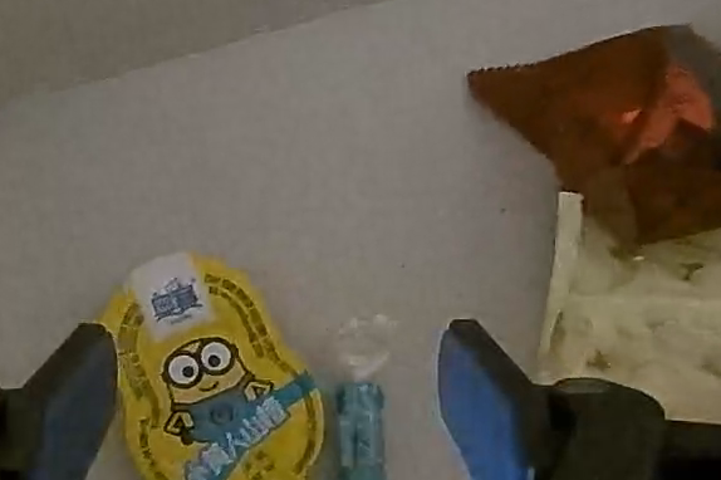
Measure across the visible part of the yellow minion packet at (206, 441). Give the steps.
True size ≈ 5.2 cm
Edge pixels: (133, 457), (323, 418)
Apparent size = √((323 - 133)² + (457 - 418)²) = 194 px
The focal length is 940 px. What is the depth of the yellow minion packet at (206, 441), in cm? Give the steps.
Distance from the camera = focal length × true size / apparent size = 940 × 5.2 / 194 = 25.2 cm
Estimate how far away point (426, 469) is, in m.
0.253
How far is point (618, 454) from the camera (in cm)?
8.5
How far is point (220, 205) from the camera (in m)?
0.278
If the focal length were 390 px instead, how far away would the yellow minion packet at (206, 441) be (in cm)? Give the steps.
Distance from the camera = focal length × true size / apparent size = 390 × 5.2 / 194 = 10.5 cm
